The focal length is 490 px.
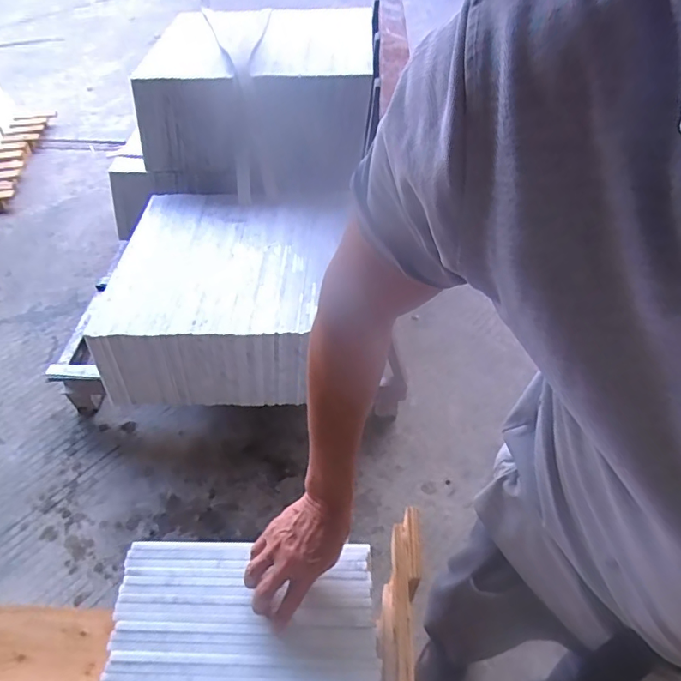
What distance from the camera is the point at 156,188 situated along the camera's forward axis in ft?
5.920

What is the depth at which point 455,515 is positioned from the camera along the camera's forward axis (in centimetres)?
136.6

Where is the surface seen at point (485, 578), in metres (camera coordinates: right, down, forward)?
(0.157, 0.257, 0.525)

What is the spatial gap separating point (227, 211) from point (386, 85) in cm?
63.4

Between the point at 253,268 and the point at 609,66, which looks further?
the point at 253,268

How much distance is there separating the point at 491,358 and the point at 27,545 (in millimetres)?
1631

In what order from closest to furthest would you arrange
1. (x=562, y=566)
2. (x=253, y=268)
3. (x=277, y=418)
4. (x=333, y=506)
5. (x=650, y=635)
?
1. (x=650, y=635)
2. (x=562, y=566)
3. (x=333, y=506)
4. (x=253, y=268)
5. (x=277, y=418)

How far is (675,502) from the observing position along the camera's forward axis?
0.241m

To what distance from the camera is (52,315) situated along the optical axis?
6.915 ft

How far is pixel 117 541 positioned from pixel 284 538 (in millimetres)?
1053

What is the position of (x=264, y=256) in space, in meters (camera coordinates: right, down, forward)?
(-0.220, -0.242, 1.407)

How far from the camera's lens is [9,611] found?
3.831 feet

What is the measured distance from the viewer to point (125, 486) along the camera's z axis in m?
1.499

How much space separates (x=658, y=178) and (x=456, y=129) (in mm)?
88

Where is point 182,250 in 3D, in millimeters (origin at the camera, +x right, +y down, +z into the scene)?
(-482, -275, 1477)

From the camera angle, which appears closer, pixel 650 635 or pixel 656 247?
pixel 656 247

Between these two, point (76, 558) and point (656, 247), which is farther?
point (76, 558)

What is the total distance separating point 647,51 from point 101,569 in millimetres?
1562

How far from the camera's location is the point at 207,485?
1.482 m

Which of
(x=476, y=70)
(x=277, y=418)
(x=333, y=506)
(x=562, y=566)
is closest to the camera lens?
(x=476, y=70)

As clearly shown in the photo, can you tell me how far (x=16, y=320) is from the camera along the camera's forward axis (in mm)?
2107

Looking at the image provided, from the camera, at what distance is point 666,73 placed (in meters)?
0.185

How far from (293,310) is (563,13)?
1.057m
